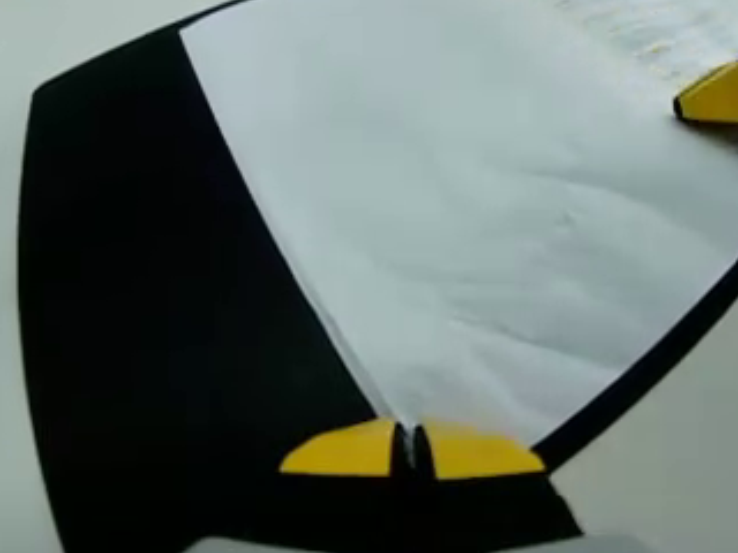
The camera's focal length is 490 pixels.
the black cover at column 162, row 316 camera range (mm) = 157
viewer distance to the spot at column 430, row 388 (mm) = 135
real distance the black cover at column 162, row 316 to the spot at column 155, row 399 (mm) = 30
